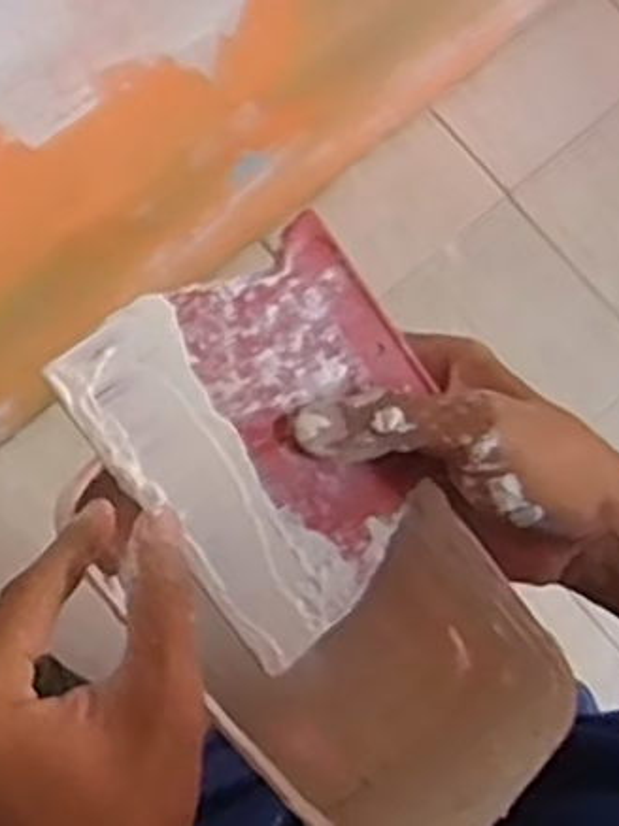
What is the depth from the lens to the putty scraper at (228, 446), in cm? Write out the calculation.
Edge pixels: (124, 307), (347, 616)
Physical span parallel to the image plane ≈ 12.6 cm
Span in pixels = sqrt((347 - 124)^2 + (616 - 307)^2) = 381 px
Focal length ≈ 1110 px
Distance from the camera = focal length * physical span / span in pixels = 1110 * 12.6 / 381 = 36.7 cm
